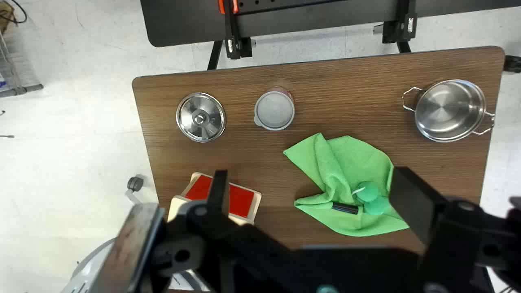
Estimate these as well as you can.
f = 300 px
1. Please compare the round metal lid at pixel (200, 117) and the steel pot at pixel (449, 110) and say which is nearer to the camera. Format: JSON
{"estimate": "steel pot"}
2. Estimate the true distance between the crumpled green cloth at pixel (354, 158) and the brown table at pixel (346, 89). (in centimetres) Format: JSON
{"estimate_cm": 13.3}
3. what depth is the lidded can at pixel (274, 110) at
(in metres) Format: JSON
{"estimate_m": 0.509}
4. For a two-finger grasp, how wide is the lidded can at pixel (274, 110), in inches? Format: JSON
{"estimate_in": 2.7}
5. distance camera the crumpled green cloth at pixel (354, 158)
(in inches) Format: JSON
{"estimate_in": 22.2}
